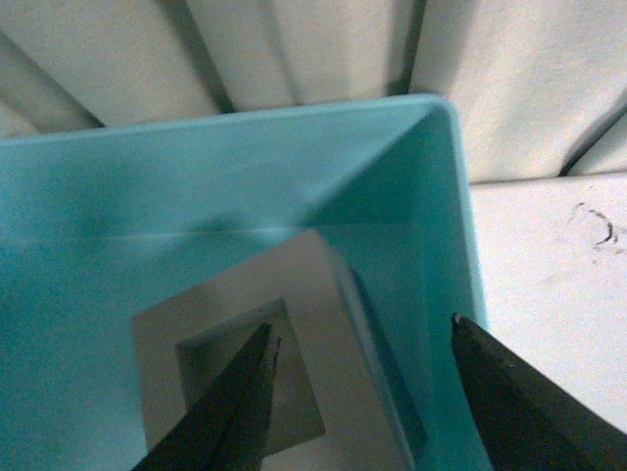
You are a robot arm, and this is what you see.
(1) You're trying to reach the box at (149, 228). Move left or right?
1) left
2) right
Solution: 1)
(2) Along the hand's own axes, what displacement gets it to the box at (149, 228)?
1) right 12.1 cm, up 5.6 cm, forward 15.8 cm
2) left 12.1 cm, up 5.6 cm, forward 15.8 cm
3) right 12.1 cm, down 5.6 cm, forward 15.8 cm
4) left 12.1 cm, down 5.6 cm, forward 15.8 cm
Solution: 4)
